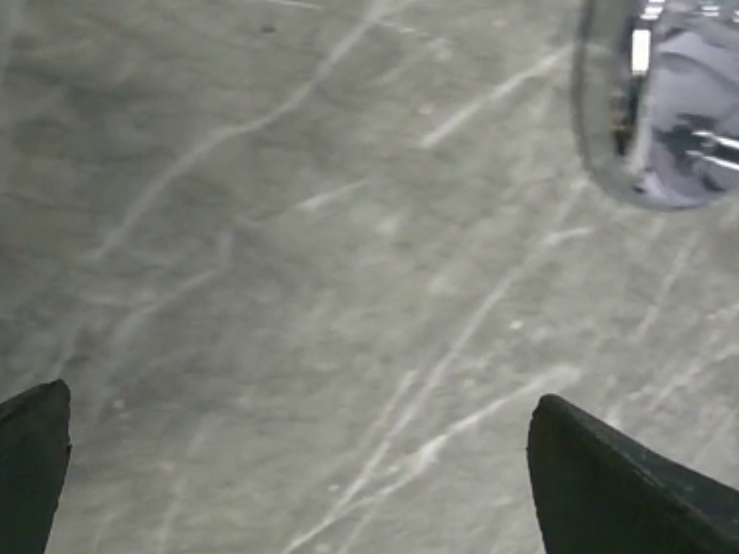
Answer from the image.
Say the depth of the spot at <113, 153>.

Depth: 17.7 cm.

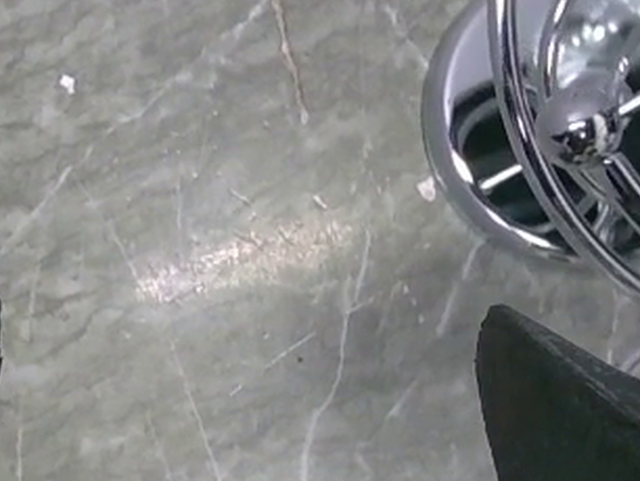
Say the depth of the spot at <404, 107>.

Depth: 39.4 cm.

